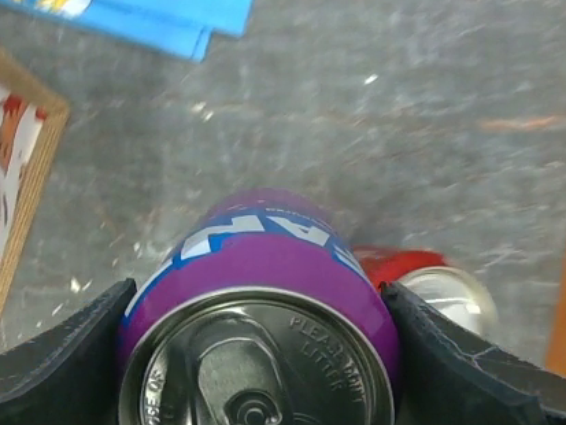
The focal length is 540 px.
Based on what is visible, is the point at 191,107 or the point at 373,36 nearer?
the point at 191,107

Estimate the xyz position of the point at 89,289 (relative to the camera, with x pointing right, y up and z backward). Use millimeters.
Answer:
(-114, -46, -310)

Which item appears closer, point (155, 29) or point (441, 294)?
point (441, 294)

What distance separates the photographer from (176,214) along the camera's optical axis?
320mm

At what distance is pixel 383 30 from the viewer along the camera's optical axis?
13.66 inches

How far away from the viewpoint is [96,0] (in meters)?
0.309

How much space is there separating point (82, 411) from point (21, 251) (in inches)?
9.38

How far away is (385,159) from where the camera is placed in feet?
1.134

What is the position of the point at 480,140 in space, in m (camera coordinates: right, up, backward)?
(0.130, 0.047, -0.358)

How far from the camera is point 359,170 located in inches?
13.48

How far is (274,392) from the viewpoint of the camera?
99 millimetres

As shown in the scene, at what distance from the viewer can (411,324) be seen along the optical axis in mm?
114

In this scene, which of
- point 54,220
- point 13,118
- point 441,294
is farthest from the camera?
point 54,220

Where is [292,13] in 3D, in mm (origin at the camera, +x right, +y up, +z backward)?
(6, 123, -336)

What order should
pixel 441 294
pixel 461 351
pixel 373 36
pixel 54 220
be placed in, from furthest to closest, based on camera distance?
pixel 373 36, pixel 54 220, pixel 441 294, pixel 461 351

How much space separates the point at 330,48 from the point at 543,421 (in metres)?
0.306

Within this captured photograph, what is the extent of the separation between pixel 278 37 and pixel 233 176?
0.090 m

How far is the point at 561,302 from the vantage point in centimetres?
36.2

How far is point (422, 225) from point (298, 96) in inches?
4.52

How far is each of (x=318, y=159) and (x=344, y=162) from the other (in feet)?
0.055

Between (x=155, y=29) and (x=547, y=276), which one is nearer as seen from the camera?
(x=155, y=29)

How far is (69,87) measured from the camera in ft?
1.019

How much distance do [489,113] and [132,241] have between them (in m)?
0.245
